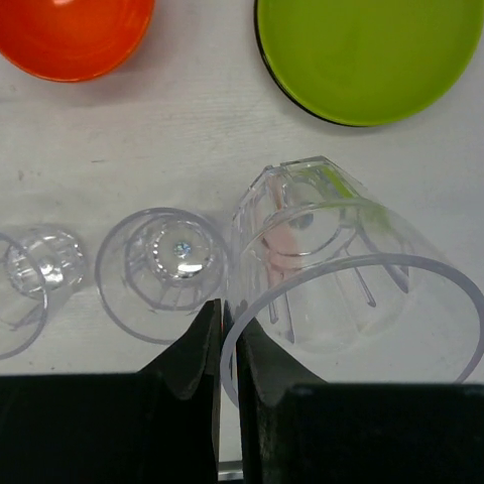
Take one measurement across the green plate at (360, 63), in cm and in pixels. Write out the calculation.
Real size ≈ 13.8 cm
Opposite edges: (265, 63), (467, 63)
Apparent size = 467 − 265 = 202 px
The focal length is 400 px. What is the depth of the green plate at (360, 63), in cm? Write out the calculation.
Distance from the camera = focal length × real size ÷ apparent size = 400 × 13.8 ÷ 202 = 27.3 cm
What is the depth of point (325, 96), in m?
0.283
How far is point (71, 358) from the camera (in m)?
0.337
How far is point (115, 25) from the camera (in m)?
0.268
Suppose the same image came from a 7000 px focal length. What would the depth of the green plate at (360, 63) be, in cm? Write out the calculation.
Distance from the camera = focal length × real size ÷ apparent size = 7000 × 13.8 ÷ 202 = 478.2 cm
